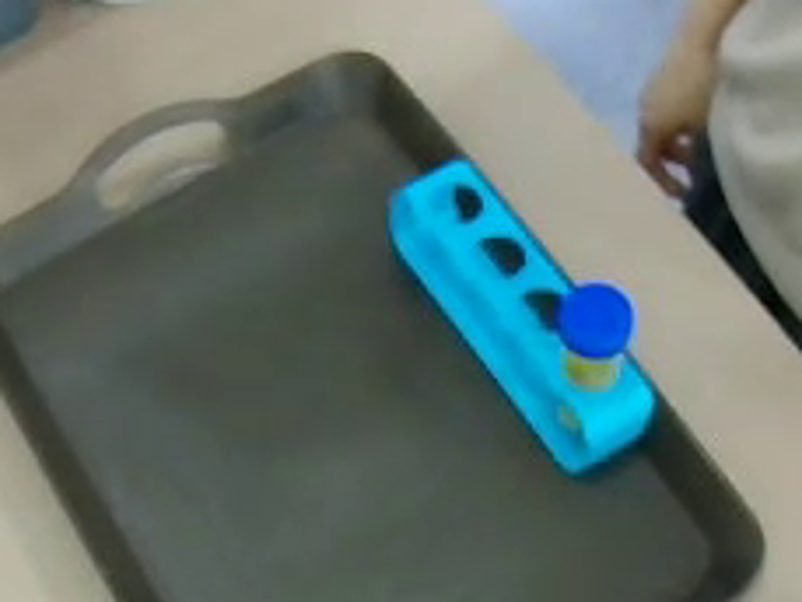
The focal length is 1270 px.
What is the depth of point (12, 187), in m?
0.736
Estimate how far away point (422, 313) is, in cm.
68.1
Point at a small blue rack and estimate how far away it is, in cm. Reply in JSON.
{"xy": [457, 232], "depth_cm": 63.5}
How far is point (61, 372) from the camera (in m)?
0.681
